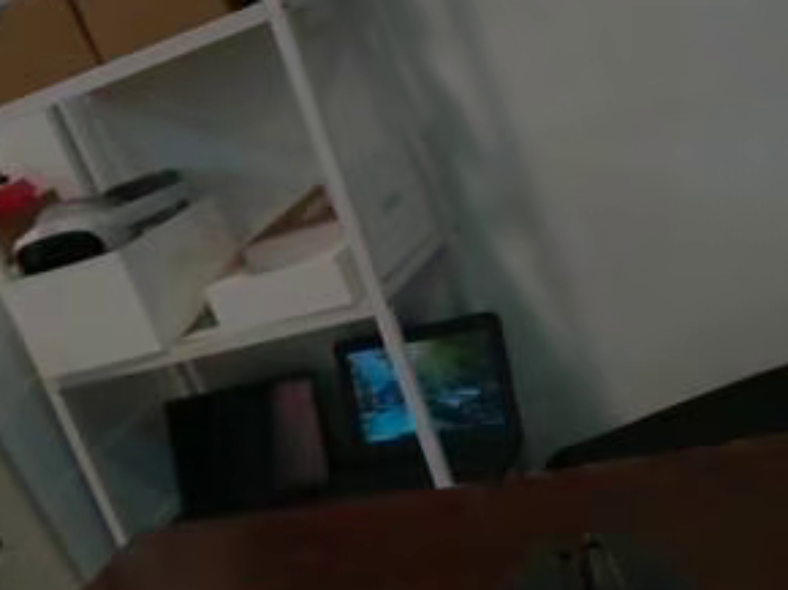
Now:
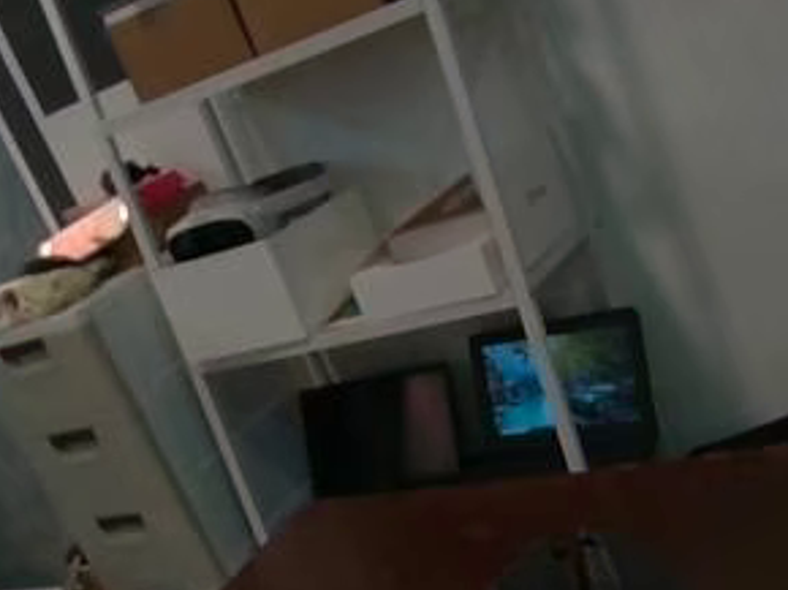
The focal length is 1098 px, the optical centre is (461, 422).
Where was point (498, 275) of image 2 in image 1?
[354, 285]
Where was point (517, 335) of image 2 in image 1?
[378, 343]
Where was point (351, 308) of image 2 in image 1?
[208, 320]
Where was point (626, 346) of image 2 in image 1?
[489, 350]
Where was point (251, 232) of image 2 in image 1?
[101, 244]
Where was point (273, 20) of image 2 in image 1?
[116, 26]
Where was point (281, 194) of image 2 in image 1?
[132, 204]
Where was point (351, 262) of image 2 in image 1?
[207, 272]
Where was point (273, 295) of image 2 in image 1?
[127, 307]
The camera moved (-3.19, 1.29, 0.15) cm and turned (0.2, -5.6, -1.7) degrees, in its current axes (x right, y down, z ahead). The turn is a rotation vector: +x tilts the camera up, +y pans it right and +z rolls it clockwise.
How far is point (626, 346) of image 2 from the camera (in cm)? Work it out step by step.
Match in image 1: (489, 350)
Lens distortion: small
With the camera's turn undone = (489, 350) rotated by (-0.2, 5.6, 1.7) degrees = (599, 356)
Parallax in x = 599 − 626 = -27 px
Pixels from centre = 599 − 461 = 138 px
Depth = (focal length × move right − pixels from centre × move ahead) / parallax = (1098 × (-3.19) − 138 × 0.15) / (-27) = (-3502.62 − 20.7) / (-27) = -3523.32 / (-27) = 130.5 cm
